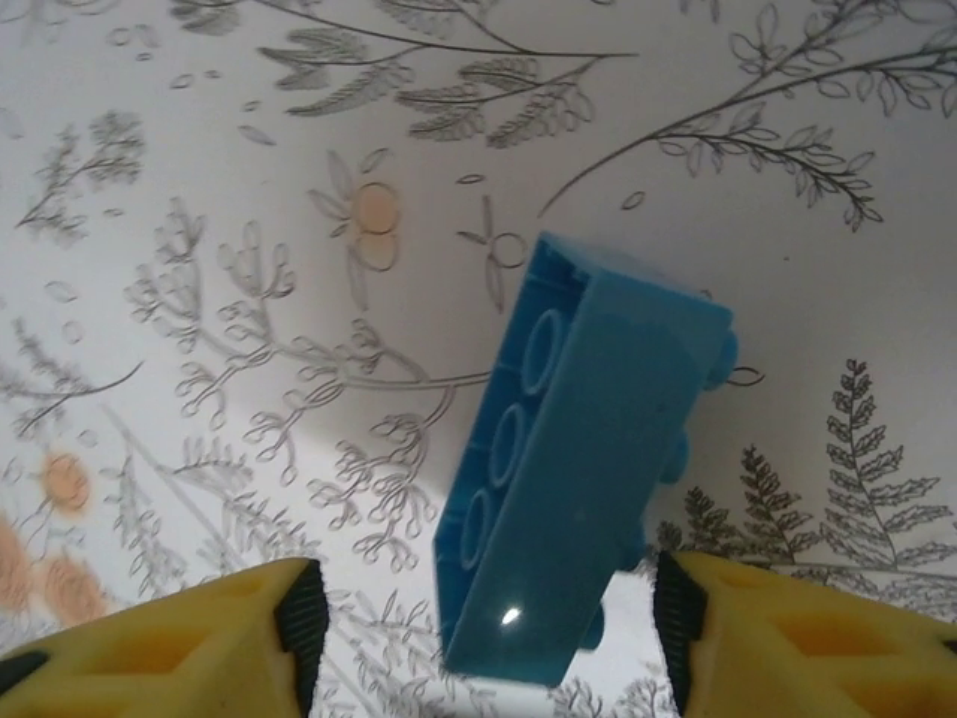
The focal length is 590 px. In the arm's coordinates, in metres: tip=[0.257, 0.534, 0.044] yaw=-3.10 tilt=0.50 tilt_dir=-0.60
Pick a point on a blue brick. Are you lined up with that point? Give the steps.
Blue brick: at (609, 355)
Going straight down, the gripper lands at: (490, 581)
Offset right in the image ≈ 0.021 m
Offset up in the image ≈ 0.038 m
Image right, in the arm's axes = (cos(yaw), sin(yaw)) = (cos(-3.10), sin(-3.10)) = (-0.999, -0.042)
Image up, in the arm's axes = (-sin(yaw), cos(yaw)) = (0.042, -0.999)
Move = offset right * image right + offset up * image up = 0.021 * (-0.999, -0.042) + 0.038 * (0.042, -0.999) = (-0.019, -0.039) m
New position = tip + move = (0.257, 0.534) + (-0.019, -0.039) = (0.238, 0.495) m
Distance to move = sqrt((-0.019)^2 + (-0.039)^2) = 0.043 m
Lined up (within 0.02 m)? 0.043 >= 0.02, so no
